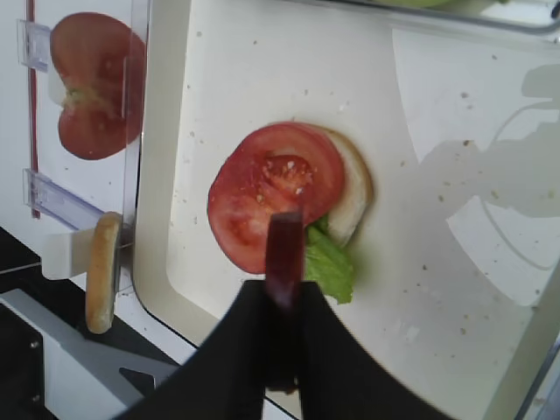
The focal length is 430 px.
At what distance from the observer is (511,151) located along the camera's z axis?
186 mm

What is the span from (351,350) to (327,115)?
0.548 feet

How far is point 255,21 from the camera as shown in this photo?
0.24m

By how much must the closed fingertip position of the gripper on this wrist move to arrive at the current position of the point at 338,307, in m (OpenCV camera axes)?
(0.033, 0.033, 0.134)

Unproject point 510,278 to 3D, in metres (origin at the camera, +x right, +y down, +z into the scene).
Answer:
(0.104, 0.037, 0.197)

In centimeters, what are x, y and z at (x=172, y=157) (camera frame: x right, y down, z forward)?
(-7.8, -2.8, 30.4)

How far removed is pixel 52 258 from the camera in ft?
1.08

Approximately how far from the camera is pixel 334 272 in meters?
0.23

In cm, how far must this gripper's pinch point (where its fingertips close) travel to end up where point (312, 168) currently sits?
10.7

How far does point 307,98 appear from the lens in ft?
0.77

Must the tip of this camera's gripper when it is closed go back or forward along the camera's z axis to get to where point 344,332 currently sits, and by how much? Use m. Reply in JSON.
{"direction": "back", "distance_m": 0.031}

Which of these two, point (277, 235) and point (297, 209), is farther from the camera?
point (297, 209)

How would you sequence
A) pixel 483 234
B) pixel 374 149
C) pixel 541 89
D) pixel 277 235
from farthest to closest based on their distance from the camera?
pixel 374 149
pixel 483 234
pixel 541 89
pixel 277 235

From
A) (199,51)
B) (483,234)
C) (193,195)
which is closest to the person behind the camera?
(483,234)

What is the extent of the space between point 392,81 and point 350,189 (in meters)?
0.06

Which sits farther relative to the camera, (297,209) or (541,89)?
(297,209)

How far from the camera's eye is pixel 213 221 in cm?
25.3

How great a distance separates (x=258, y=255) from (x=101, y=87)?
0.15m

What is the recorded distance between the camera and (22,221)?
0.46 meters

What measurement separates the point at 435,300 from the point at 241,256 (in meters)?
0.11

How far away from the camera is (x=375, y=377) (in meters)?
0.07

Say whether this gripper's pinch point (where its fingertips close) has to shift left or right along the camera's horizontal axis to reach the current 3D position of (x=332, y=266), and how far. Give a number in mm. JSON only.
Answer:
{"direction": "right", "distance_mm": 27}

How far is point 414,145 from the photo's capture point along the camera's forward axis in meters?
0.21

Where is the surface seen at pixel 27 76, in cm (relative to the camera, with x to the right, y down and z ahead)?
(-23.3, -11.0, 39.4)

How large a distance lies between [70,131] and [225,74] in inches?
4.15

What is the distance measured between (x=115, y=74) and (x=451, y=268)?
0.772 ft

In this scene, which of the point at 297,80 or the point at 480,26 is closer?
the point at 480,26
